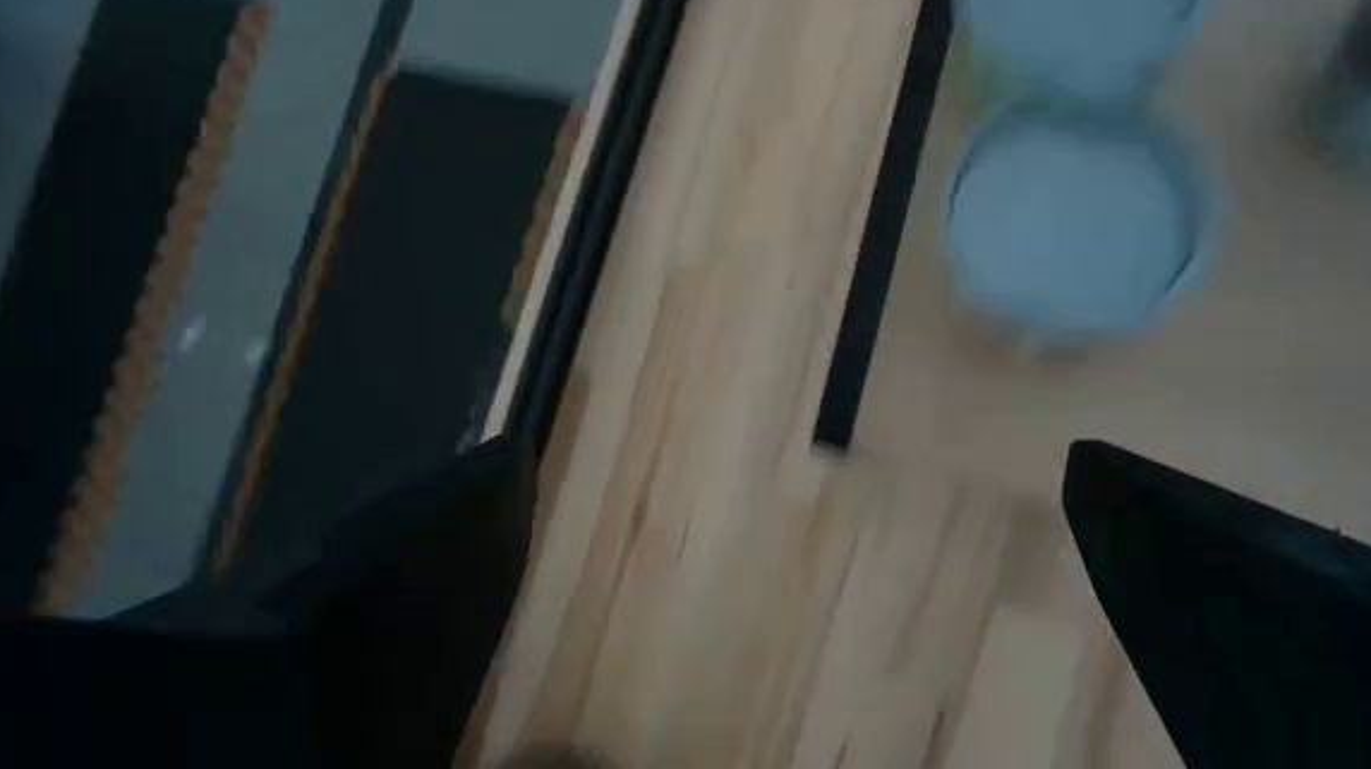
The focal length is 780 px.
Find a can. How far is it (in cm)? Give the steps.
Position in the image: (1072, 219)
Edges: (949, 191), (1193, 255)
Size in pixels = sqrt((1193 - 949)^2 + (255 - 191)^2) = 252 px
Actual size: about 6.0 cm
Depth = focal length * actual size / size in pixels = 780 * 6.0 / 252 = 18.6 cm
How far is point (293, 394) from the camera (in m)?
1.508
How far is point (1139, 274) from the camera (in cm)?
18.9
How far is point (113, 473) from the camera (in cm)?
160.3
